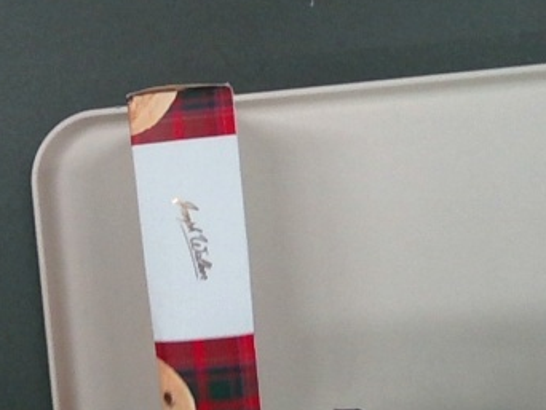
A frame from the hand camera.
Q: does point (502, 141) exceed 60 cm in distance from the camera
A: no
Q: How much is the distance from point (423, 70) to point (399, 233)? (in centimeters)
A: ~7.8 cm
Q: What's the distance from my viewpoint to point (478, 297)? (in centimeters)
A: ~30.1 cm
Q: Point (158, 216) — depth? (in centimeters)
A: ~21.8 cm
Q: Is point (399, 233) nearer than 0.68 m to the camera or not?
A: yes
